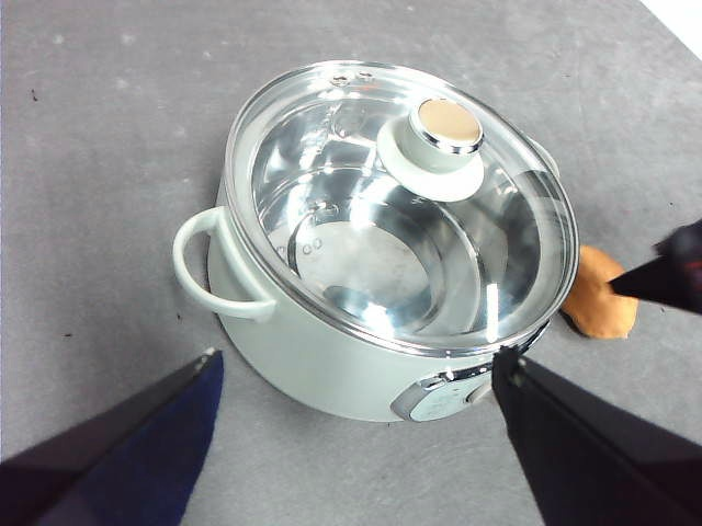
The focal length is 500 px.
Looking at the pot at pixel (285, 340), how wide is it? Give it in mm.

222 mm

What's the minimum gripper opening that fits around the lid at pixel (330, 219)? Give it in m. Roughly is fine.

0.23 m

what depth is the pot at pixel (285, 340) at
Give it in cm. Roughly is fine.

29 cm

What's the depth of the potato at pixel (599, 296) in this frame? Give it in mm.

450 mm

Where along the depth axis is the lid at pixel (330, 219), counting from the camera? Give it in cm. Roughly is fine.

44 cm

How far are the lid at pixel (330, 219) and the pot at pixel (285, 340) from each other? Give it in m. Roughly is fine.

0.17 m

